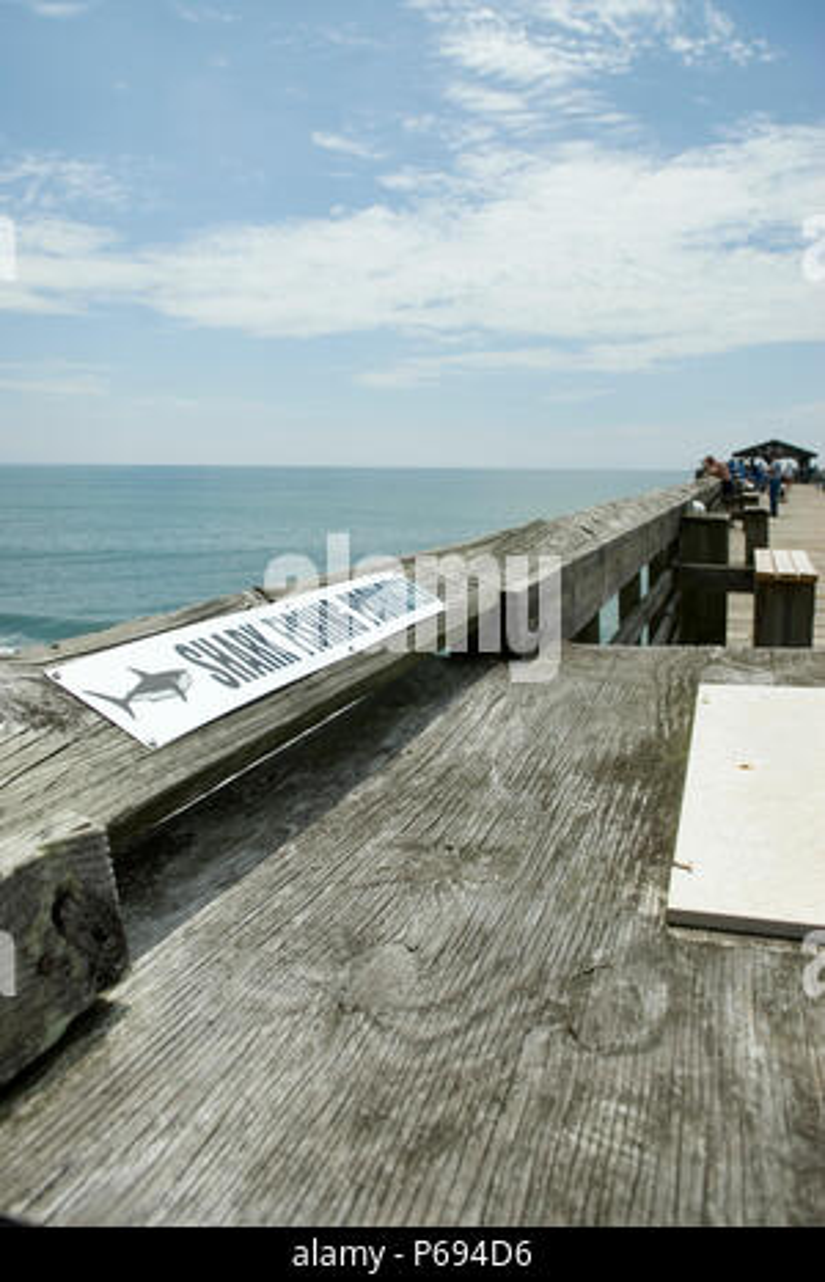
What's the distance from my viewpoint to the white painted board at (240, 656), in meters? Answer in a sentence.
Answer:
The white painted board at (240, 656) has a depth from the camera of 1.330 meters.
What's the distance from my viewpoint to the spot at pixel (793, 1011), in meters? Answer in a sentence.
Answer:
The spot at pixel (793, 1011) has a depth from the camera of 1.037 meters.
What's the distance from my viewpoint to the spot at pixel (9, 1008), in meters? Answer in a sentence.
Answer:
The spot at pixel (9, 1008) has a depth from the camera of 0.966 meters.
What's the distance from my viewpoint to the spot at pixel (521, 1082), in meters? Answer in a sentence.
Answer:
The spot at pixel (521, 1082) has a depth from the camera of 0.985 meters.
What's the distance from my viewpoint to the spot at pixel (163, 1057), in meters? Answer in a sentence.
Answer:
The spot at pixel (163, 1057) has a depth from the camera of 1.006 meters.
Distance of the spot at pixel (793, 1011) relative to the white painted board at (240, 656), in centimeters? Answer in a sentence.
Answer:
Between the white painted board at (240, 656) and the spot at pixel (793, 1011), the distance is 60.4 centimeters.
